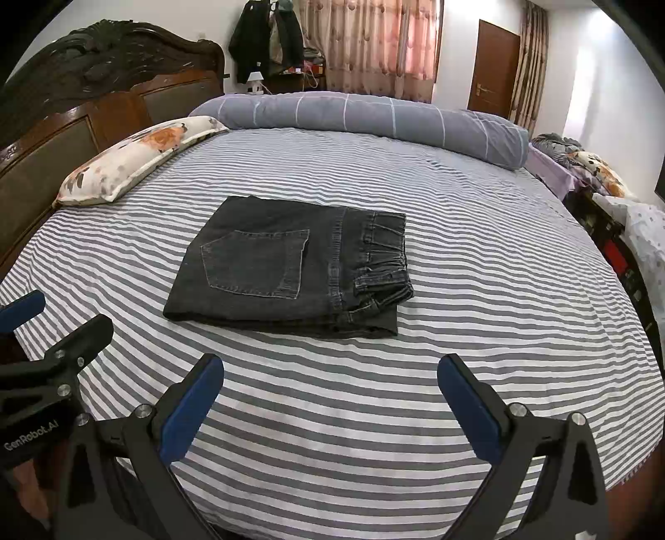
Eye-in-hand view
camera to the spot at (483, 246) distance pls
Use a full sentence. The spot at (483, 246) appears at a camera distance of 40.0 centimeters.
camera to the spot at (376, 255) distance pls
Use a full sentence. The spot at (376, 255) appears at a camera distance of 30.7 centimeters.
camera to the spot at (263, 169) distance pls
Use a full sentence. The spot at (263, 169) appears at a camera distance of 56.6 centimeters.
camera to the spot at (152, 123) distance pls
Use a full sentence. The spot at (152, 123) appears at a camera distance of 86.0 centimeters.
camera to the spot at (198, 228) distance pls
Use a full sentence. The spot at (198, 228) appears at a camera distance of 39.0 centimeters.
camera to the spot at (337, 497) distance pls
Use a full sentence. The spot at (337, 497) appears at a camera distance of 16.1 centimeters.
